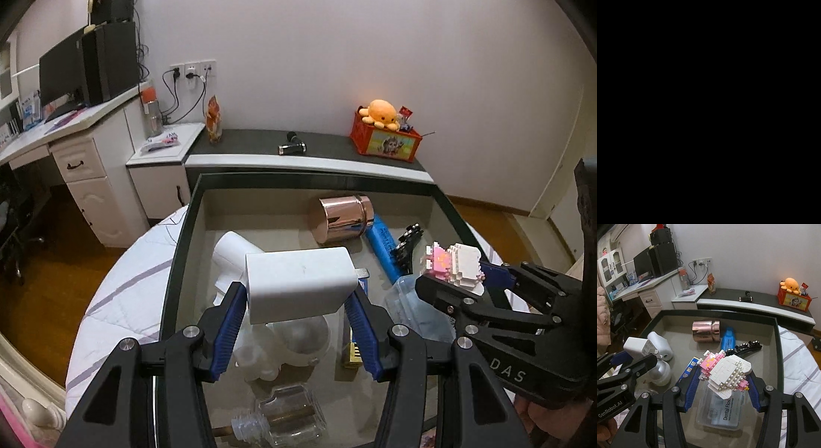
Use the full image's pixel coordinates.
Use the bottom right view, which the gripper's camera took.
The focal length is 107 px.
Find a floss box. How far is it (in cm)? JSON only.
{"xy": [721, 412], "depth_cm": 11.4}
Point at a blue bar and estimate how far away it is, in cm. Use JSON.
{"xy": [727, 338], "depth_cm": 21.0}
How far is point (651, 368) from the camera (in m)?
0.11
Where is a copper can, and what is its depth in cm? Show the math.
Pixel: (706, 331)
Endpoints: (705, 320), (706, 342)
Size in pixels = sqrt((706 - 705)^2 + (342 - 320)^2) = 22 px
Real size ≈ 4.3 cm
Distance from the camera = focal length * real size / size in pixels = 107 * 4.3 / 22 = 20.9 cm
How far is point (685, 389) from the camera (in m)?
0.08
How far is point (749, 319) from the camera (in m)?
0.20
